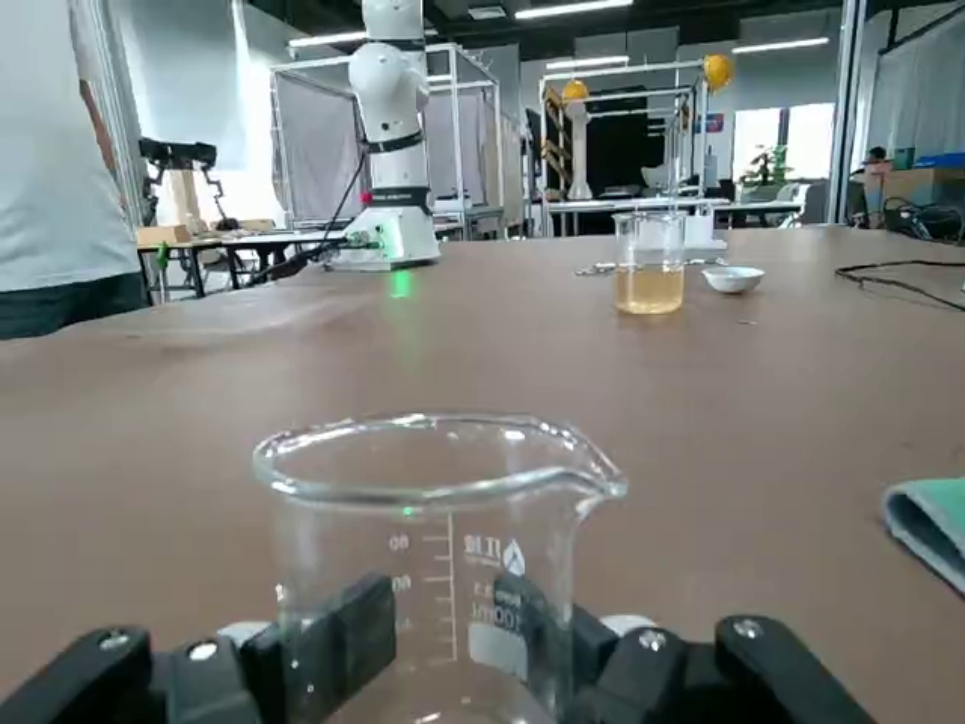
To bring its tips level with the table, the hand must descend 0.030 metres.
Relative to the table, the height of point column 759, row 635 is 0.052 metres.
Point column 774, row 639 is 0.052 metres above the table.
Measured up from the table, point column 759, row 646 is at 0.053 metres.
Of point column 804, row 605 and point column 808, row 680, point column 804, row 605 is lower.
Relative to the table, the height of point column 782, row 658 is 0.053 metres.
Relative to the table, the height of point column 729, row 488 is 0.000 metres.
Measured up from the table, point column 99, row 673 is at 0.058 metres.
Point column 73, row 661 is 0.058 metres above the table.
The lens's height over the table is 0.124 metres.
